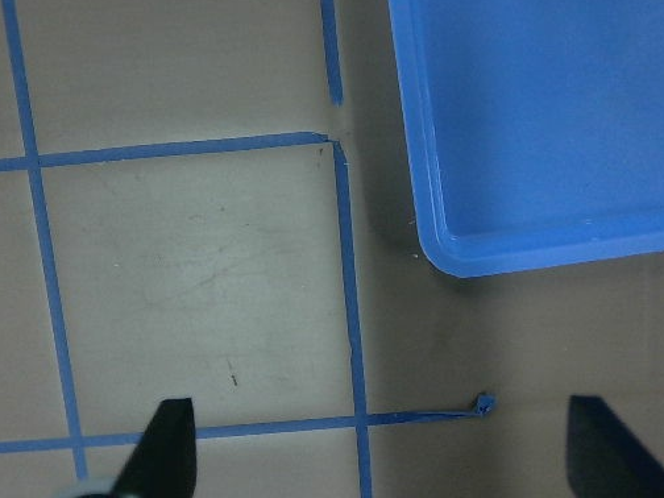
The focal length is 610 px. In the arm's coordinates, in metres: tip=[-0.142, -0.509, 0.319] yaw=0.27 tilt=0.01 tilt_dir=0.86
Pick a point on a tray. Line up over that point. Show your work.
Tray: at (575, 24)
Spot straight below the gripper: (353, 211)
Offset right in the image ≈ 0.169 m
Offset up in the image ≈ 0.140 m
Image right, in the arm's axes = (cos(yaw), sin(yaw)) = (cos(0.27), sin(0.27)) = (0.964, 0.267)
Image up, in the arm's axes = (-sin(yaw), cos(yaw)) = (-0.267, 0.964)
Move = offset right × image right + offset up × image up = 0.169 × (0.964, 0.267) + 0.140 × (-0.267, 0.964) = (0.126, 0.180) m
Goal = tip + move = (-0.142, -0.509) + (0.126, 0.180) = (-0.016, -0.329) m
Distance to move = √(0.126² + 0.180²) = 0.220 m
Lined up before the move (within 0.02 m)? 0.220 ≥ 0.02, so no
